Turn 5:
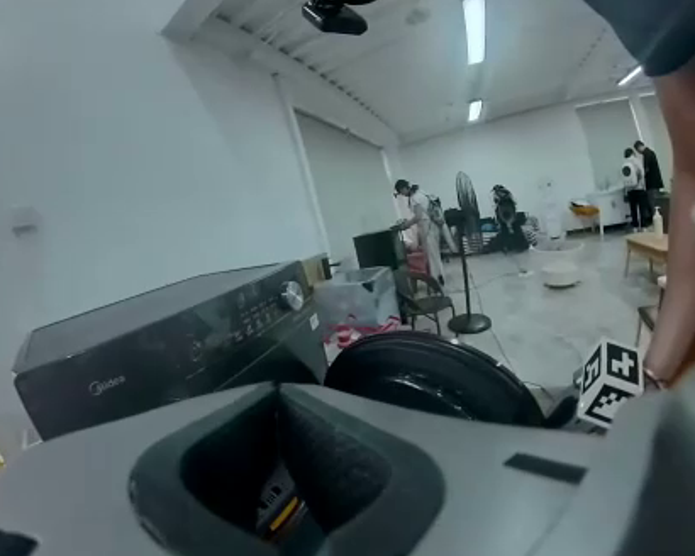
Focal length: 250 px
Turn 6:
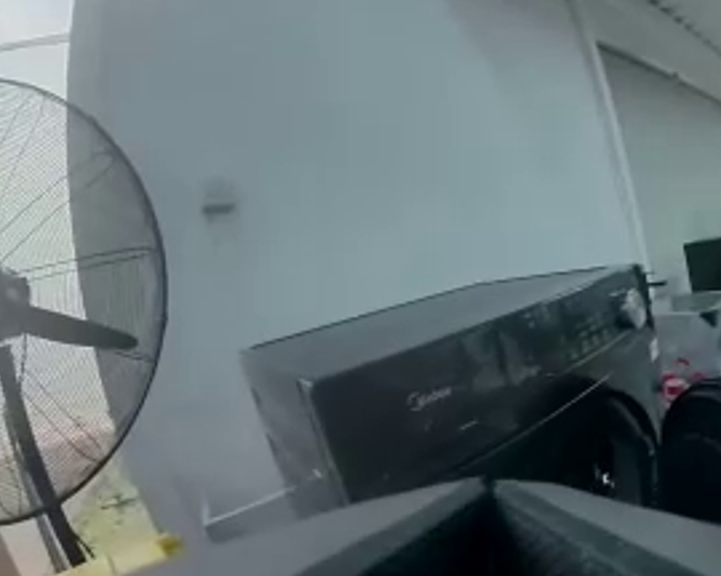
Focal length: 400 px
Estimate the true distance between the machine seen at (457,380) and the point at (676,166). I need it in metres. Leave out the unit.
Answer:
3.50
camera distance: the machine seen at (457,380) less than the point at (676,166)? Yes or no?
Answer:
yes
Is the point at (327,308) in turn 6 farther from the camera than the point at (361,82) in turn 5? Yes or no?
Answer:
no
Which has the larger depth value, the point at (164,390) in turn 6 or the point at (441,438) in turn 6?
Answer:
point at (164,390) in turn 6
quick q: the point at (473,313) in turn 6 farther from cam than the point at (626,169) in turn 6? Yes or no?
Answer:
no
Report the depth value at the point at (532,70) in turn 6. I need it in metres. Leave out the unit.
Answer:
1.73
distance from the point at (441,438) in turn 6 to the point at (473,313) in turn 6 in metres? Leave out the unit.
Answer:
0.19
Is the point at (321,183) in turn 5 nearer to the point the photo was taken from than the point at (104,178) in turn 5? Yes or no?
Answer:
no
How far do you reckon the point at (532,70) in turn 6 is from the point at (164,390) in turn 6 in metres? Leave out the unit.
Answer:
2.04
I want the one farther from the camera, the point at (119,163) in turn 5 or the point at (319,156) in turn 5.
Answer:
point at (319,156) in turn 5
